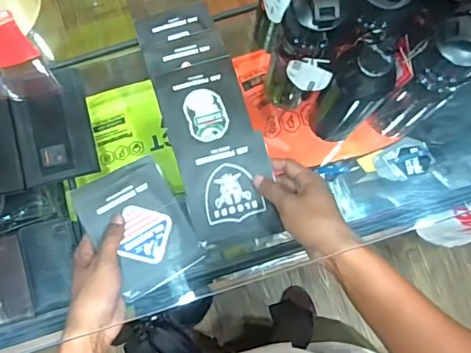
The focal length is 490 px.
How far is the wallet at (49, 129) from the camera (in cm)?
64.6
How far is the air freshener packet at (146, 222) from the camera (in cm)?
57.8
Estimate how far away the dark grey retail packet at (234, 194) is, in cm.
60.0
